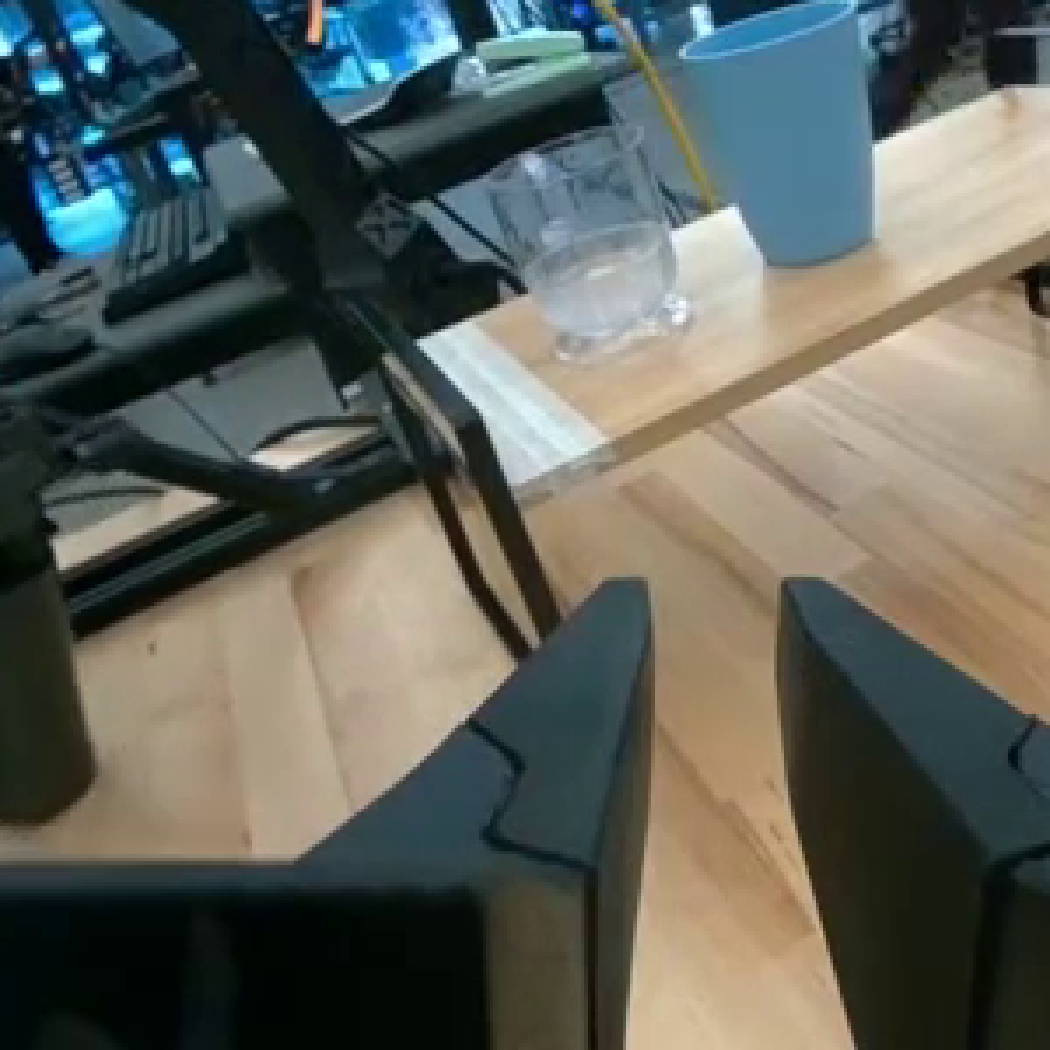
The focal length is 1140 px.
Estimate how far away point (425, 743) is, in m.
0.54
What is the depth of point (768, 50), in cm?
46.9
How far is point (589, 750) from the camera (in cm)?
7.0
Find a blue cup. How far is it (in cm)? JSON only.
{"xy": [775, 71], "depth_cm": 47.4}
